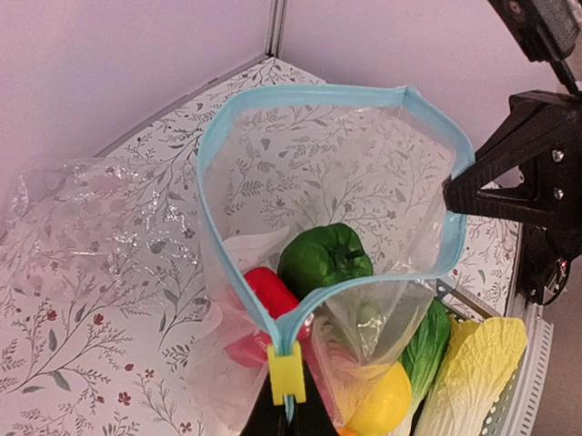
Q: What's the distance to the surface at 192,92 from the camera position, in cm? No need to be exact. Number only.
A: 62
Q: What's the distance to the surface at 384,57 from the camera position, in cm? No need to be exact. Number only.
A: 62
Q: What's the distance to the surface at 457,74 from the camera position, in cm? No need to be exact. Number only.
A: 55
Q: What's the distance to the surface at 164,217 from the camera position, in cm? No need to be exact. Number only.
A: 42
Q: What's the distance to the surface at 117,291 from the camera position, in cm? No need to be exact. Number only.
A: 35
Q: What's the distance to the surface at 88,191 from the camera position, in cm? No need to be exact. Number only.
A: 43
